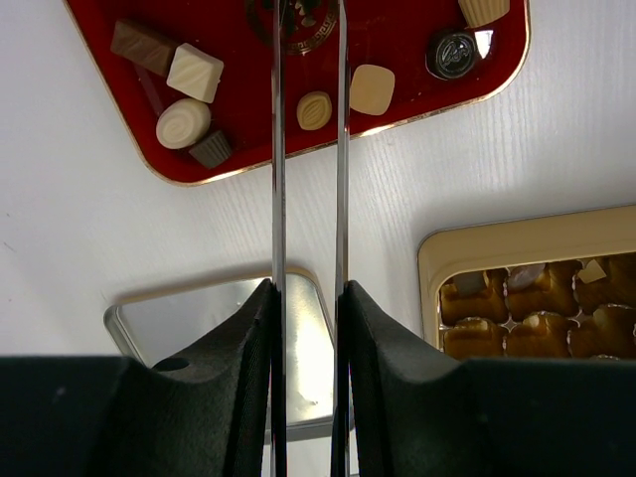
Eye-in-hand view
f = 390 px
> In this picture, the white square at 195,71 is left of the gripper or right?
left
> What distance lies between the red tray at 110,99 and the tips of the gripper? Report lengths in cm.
20.1
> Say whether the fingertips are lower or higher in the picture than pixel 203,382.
Higher.
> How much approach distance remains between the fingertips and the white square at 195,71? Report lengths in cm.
14.1
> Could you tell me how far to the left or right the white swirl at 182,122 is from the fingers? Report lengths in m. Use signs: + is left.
0.081
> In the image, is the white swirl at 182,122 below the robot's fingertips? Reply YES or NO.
NO.
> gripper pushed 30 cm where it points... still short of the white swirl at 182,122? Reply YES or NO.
NO.
